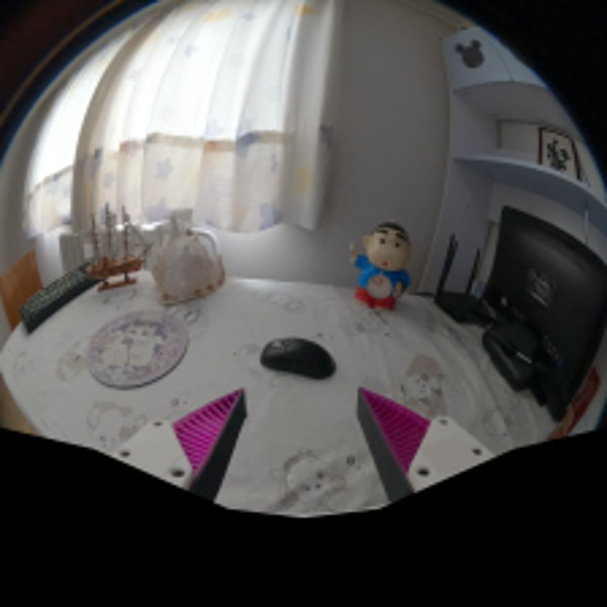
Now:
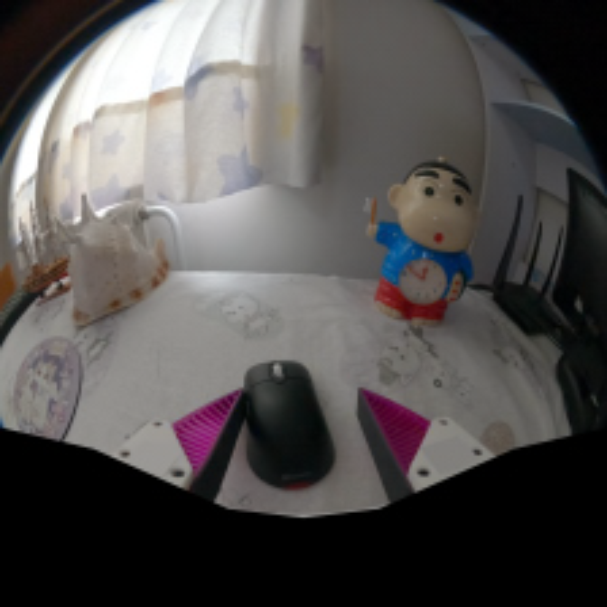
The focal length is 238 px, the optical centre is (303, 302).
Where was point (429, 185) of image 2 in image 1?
[383, 237]
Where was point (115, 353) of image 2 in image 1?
[209, 318]
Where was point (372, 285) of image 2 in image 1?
[352, 291]
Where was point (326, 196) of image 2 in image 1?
[324, 234]
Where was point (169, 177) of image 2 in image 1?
[218, 210]
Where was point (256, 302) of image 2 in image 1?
[289, 296]
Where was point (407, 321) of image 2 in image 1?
[372, 308]
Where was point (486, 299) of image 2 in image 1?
[428, 302]
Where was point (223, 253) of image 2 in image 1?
[248, 269]
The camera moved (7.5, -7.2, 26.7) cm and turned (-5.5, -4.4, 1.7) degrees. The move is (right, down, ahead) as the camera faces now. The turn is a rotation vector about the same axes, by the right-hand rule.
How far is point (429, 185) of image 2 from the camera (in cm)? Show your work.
In image 1: (383, 237)
Lens distortion: too large to triangulate
Depth by eye ≈ 21.4 cm
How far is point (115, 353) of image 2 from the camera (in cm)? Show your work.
In image 1: (209, 318)
Lens distortion: too large to triangulate
Depth by eye ≈ 21.9 cm
